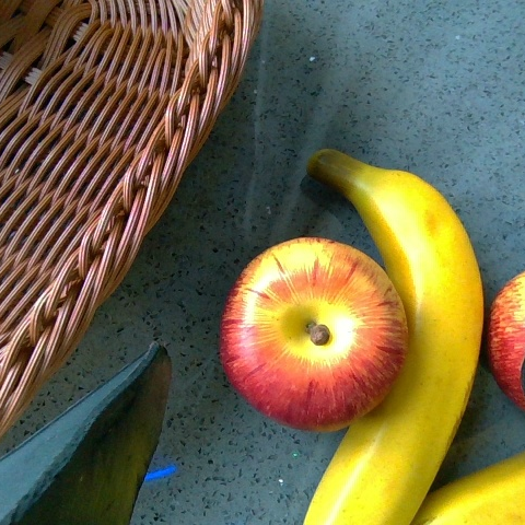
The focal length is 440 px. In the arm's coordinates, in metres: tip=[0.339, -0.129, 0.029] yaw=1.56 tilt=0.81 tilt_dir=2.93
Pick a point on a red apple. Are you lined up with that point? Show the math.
Red apple: pixel (315, 341)
Going straight down, the gripper lands at: (297, 367)
Offset right in the picture ~ 0.006 m
Offset up in the picture ~ 0.009 m
Picture right, in the arm's axes = (cos(yaw), sin(yaw)) = (cos(1.56), sin(1.56)) = (0.011, 1.000)
Picture up, in the arm's axes = (-sin(yaw), cos(yaw)) = (-1.000, 0.011)
Move = offset right * picture right + offset up * picture up = 0.006 * (0.011, 1.000) + 0.009 * (-1.000, 0.011) = (-0.009, 0.006) m
Goal = tip + move = (0.339, -0.129) + (-0.009, 0.006) = (0.330, -0.123) m
Distance to move = sqrt((-0.009)**2 + 0.006**2) = 0.011 m
Lined up (within 0.02 m)? 0.011 < 0.02, so yes
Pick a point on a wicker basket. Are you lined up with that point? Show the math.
Wicker basket: pixel (89, 101)
Going straight down, the gripper lands at: (297, 367)
Offset right in the picture ~ -0.092 m
Offset up in the picture ~ 0.121 m
Picture right, in the arm's axes = (cos(yaw), sin(yaw)) = (cos(1.56), sin(1.56)) = (0.011, 1.000)
Picture up, in the arm's axes = (-sin(yaw), cos(yaw)) = (-1.000, 0.011)
Move = offset right * picture right + offset up * picture up = -0.092 * (0.011, 1.000) + 0.121 * (-1.000, 0.011) = (-0.122, -0.091) m
Goal = tip + move = (0.339, -0.129) + (-0.122, -0.091) = (0.217, -0.220) m
Distance to move = sqrt((-0.122)**2 + (-0.091)**2) = 0.152 m
Lined up (within 0.02 m)? 0.152 >= 0.02, so no
